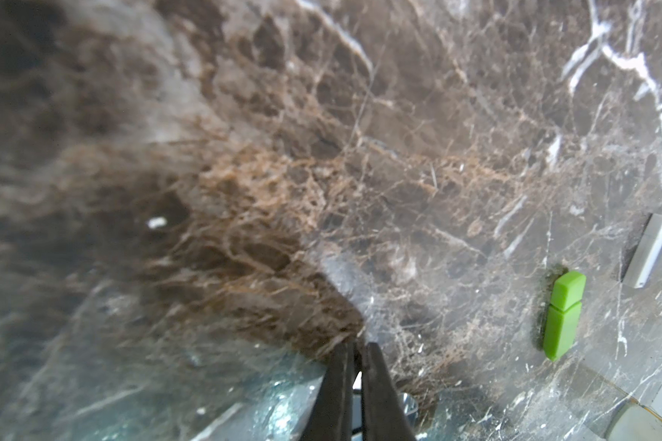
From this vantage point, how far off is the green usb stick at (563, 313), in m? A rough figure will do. 0.15 metres
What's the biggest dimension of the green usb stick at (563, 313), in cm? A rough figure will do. 6 centimetres
